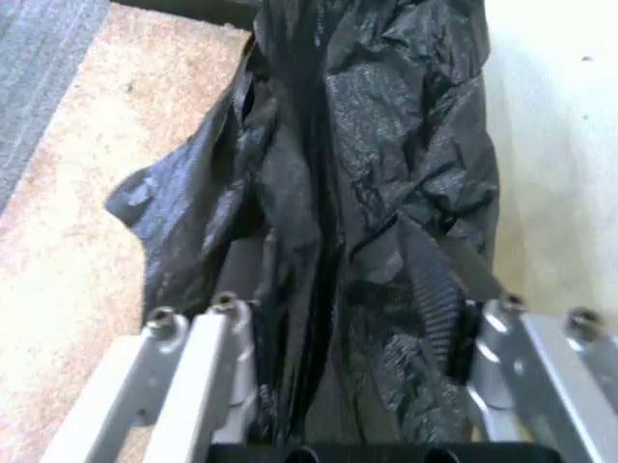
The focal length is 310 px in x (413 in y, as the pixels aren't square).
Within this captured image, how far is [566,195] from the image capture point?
0.20 metres

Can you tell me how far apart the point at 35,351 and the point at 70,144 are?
265mm

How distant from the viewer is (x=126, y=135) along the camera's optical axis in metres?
0.54

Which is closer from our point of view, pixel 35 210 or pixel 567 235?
pixel 567 235

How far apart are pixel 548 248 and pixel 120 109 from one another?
0.63 m

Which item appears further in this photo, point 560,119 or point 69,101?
point 69,101

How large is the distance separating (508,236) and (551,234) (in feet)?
0.13

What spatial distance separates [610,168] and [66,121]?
0.73 meters

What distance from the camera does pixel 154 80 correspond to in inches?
22.21

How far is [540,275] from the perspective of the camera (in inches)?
9.09

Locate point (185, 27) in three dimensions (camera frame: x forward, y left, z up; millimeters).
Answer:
(589, 226, 292)

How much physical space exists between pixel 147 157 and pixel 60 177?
0.15m

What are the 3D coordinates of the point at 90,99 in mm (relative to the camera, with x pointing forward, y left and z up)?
(569, 394, 183)

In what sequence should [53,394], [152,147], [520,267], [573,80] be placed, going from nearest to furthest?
1. [573,80]
2. [520,267]
3. [53,394]
4. [152,147]

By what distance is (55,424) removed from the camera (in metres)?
0.41

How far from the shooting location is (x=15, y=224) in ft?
1.67

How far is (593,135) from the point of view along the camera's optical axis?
174 mm

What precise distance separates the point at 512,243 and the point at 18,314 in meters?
0.64

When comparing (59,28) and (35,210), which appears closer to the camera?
(35,210)

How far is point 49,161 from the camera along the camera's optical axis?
0.54 meters

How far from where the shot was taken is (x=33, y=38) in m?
0.63

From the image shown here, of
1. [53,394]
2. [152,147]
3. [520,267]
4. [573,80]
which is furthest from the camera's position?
[152,147]

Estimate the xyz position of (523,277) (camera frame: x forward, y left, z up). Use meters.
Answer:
(0.246, -0.173, -0.026)
